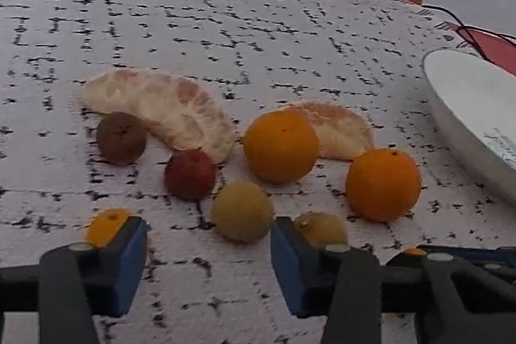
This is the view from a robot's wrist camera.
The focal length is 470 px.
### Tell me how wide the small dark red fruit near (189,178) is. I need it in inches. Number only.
0.9

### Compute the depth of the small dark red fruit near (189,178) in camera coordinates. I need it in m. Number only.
0.212

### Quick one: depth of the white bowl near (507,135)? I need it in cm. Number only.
36.1

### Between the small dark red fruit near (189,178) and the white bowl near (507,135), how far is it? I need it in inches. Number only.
12.4

